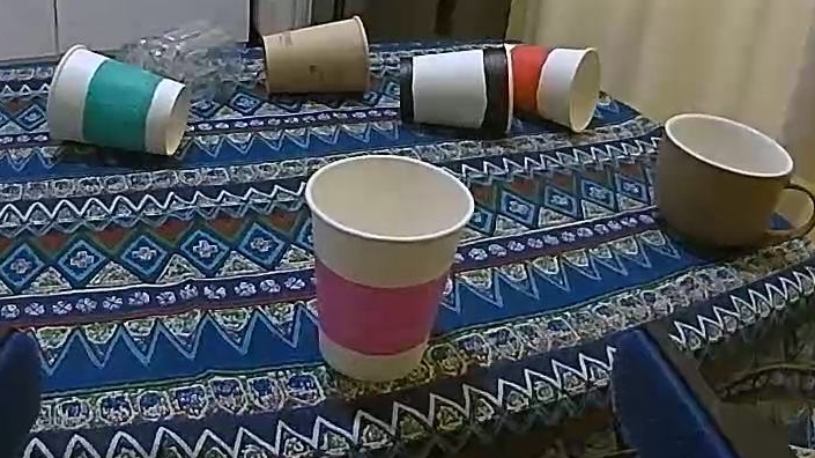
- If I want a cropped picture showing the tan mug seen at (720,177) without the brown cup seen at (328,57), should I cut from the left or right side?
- left
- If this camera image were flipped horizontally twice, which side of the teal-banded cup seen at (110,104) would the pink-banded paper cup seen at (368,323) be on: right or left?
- right
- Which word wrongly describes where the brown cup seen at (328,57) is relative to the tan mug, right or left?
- right
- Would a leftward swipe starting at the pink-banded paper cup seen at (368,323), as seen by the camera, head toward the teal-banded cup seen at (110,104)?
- yes
